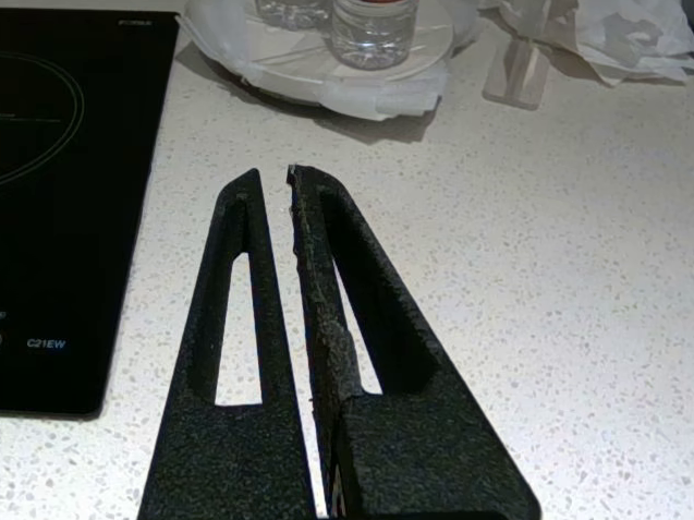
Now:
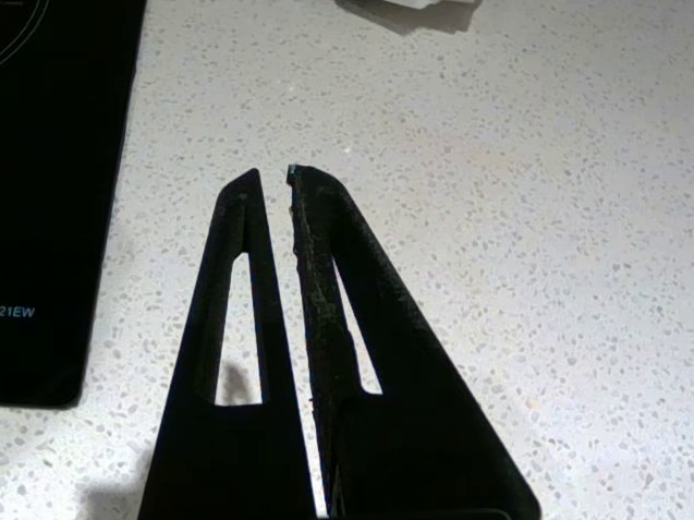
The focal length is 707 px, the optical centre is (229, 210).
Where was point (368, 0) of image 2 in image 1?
[339, 117]
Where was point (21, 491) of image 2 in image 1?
[49, 483]
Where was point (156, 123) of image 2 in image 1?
[167, 207]
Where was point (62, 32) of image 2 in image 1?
[92, 141]
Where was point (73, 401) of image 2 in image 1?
[94, 413]
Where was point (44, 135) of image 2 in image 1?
[75, 215]
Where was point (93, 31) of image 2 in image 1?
[117, 140]
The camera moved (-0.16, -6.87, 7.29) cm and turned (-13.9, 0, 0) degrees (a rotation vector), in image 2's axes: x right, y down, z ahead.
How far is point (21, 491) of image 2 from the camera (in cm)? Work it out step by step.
In image 1: (49, 483)
Lens distortion: small
Without the rotation = (49, 483) rotated by (13.9, 0, 0) degrees = (60, 299)
Shift in y = 299 − 491 = -192 px
Pixels from centre = 299 − 210 = 89 px
Depth = (focal length × move down − pixels from centre × move ahead) / shift = (707 × (-6.87) − 89 × 7.29) / (-192) = (-4857.09 − 648.81) / (-192) = -5505.9 / (-192) = 28.7 cm
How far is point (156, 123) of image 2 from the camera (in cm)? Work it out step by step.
In image 1: (167, 207)
Lens distortion: small
Without the rotation = (167, 207) rotated by (13.9, 0, 0) degrees = (165, 32)
Shift in y = 32 − 123 = -91 px
Pixels from centre = 32 − 210 = -178 px
Depth = (focal length × move down − pixels from centre × move ahead) / shift = (707 × (-6.87) − (-178) × 7.29) / (-91) = (-4857.09 − (-1297.62)) / (-91) = -3559.47 / (-91) = 39.1 cm
